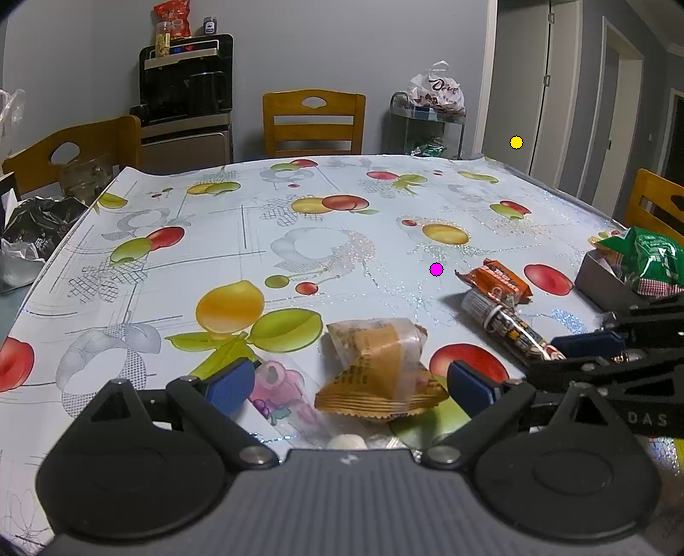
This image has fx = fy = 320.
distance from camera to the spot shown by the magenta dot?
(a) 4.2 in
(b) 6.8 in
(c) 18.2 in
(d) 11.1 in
d
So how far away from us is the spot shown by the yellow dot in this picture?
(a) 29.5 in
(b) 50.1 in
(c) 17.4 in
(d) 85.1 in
d
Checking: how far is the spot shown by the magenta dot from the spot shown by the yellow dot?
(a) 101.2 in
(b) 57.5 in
a
